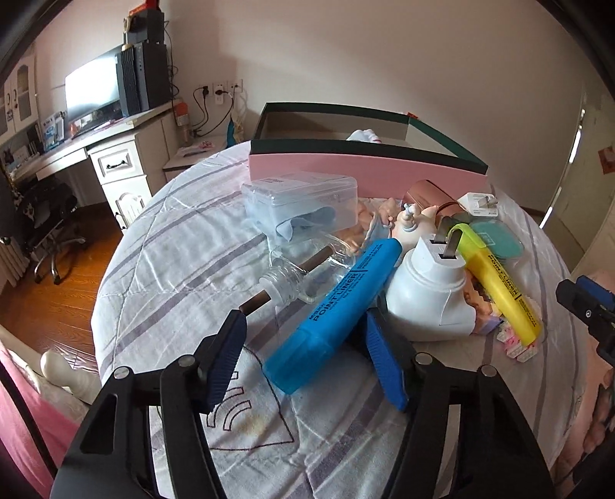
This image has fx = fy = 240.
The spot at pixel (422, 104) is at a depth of 115.2 cm.
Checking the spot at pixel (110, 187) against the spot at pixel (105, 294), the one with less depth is the spot at pixel (105, 294).
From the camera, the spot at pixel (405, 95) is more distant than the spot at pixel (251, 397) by 102.2 cm.
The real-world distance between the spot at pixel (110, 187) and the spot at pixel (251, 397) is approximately 119.7 cm.
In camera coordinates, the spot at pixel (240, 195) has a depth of 22.6 cm.
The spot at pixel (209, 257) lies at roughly 16.2 cm from the camera.
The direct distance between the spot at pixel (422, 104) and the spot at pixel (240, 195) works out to 153.1 cm.
